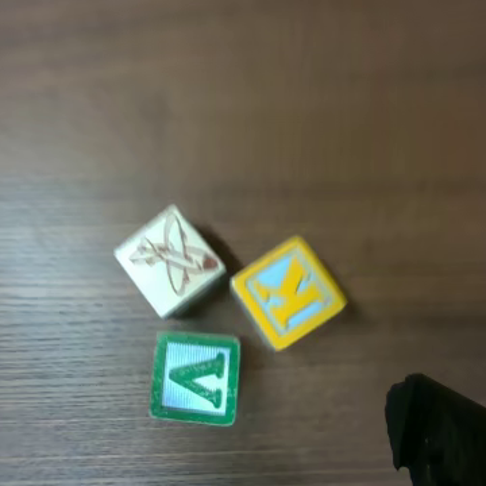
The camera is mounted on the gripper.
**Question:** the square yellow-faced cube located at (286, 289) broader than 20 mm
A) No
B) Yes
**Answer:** B

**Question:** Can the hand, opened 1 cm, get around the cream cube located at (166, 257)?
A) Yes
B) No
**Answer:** B

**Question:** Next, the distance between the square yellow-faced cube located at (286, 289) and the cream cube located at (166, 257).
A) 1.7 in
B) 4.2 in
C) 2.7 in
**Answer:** A

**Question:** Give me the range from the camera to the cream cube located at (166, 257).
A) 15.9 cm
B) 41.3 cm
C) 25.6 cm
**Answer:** A

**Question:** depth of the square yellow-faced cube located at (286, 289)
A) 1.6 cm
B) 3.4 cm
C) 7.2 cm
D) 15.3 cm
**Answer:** D

